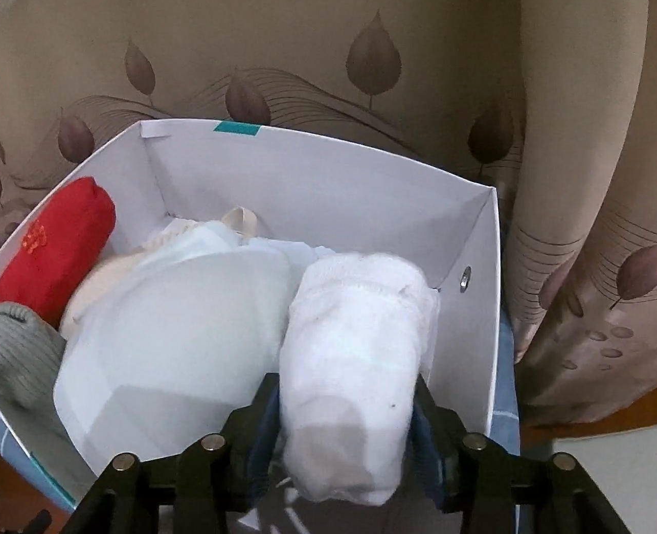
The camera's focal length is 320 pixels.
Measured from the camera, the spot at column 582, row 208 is 142 millimetres away.
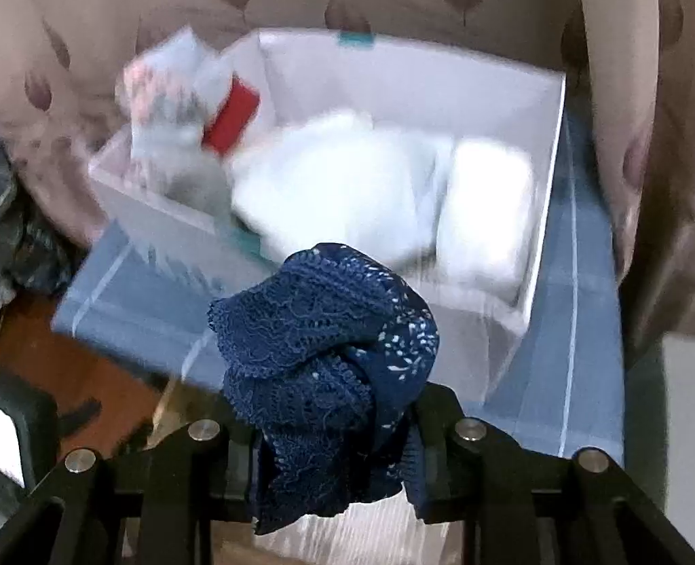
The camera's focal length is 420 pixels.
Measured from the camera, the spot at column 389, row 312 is 90 millimetres away.
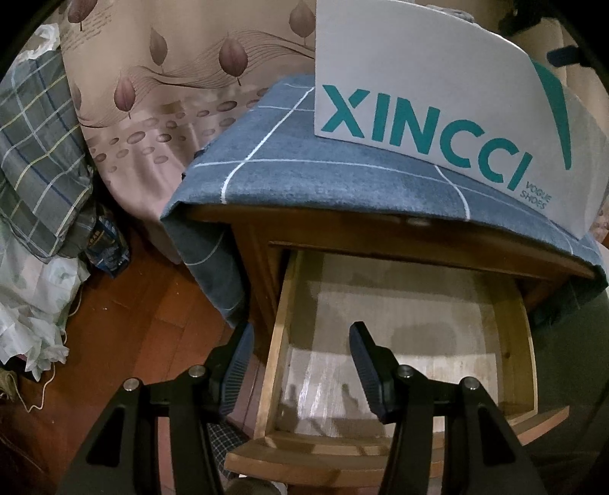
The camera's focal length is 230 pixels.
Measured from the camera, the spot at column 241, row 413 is 434 millimetres away.
